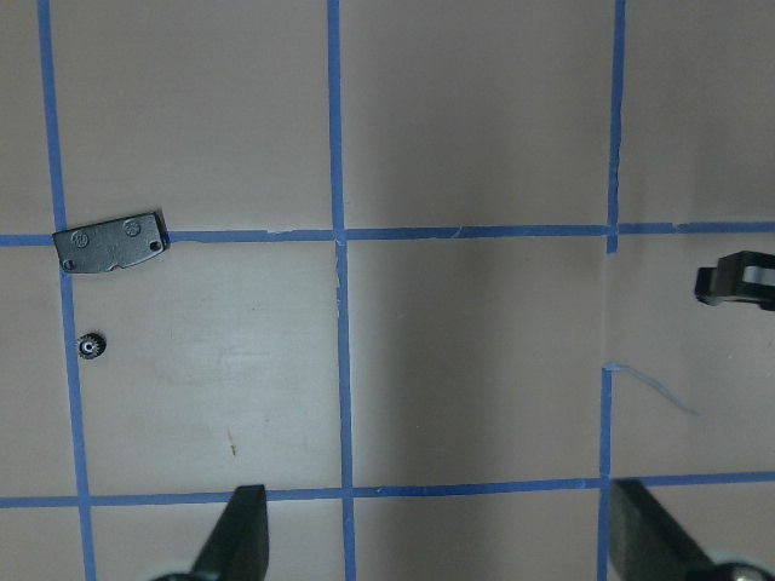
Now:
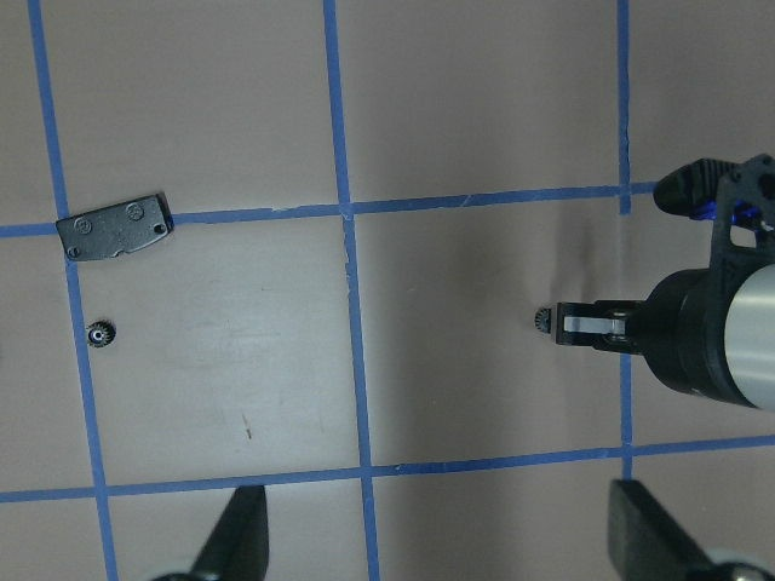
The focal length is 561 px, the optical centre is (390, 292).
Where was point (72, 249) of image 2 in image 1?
[67, 262]
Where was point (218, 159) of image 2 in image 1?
[216, 180]
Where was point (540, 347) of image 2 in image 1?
[524, 378]
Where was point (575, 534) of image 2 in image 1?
[550, 562]
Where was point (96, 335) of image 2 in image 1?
[86, 347]
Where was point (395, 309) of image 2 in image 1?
[383, 334]
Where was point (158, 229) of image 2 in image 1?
[153, 246]
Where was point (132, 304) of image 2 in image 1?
[124, 318]
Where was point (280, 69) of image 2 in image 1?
[281, 96]
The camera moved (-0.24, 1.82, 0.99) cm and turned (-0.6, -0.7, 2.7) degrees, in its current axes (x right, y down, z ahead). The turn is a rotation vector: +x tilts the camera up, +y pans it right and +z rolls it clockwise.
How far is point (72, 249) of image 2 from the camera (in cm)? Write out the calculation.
Same point in image 1: (67, 262)
Lens distortion: small
Without the rotation = (67, 262) rotated by (0.6, 0.7, -2.7) degrees = (75, 271)
Parallax in y = 271 - 249 = 22 px
Pixels from centre = 271 - 292 = -21 px
Depth = (focal length * move down - pixels from centre * move ahead) / parallax = (561 * 1.82 - (-21) * 0.99) / 22 = (1021.02 - (-20.79)) / 22 = 1041.81 / 22 = 47.4 cm
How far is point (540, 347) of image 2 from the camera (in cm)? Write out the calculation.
Same point in image 1: (524, 378)
Lens distortion: small
Without the rotation = (524, 378) rotated by (0.6, 0.7, -2.7) degrees = (535, 366)
Parallax in y = 366 - 347 = 19 px
Pixels from centre = 366 - 292 = 74 px
Depth = (focal length * move down - pixels from centre * move ahead) / parallax = (561 * 1.82 - 74 * 0.99) / 19 = (1021.02 - 73.26) / 19 = 947.76 / 19 = 49.9 cm
